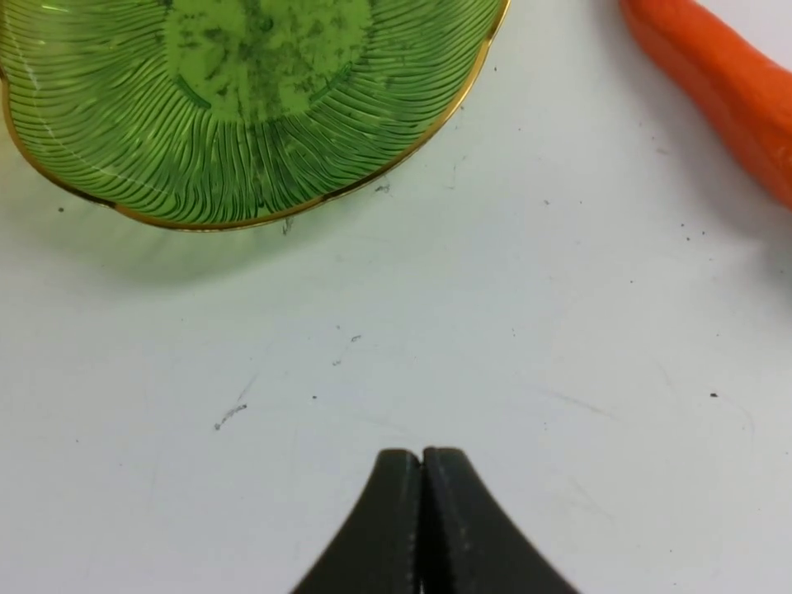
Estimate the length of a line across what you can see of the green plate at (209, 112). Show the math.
Physical size: about 20.1 cm
Edges: (7, 115), (450, 115)
Apparent size = 450 - 7 = 443 px
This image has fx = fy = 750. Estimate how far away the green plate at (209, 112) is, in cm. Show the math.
Depth = focal length * physical size / apparent size = 750 * 20.1 / 443 = 34.0 cm
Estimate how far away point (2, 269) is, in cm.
36.7
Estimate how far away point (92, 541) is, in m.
0.321
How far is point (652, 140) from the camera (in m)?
0.323
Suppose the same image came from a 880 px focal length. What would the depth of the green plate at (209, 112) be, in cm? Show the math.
Depth = focal length * physical size / apparent size = 880 * 20.1 / 443 = 39.9 cm
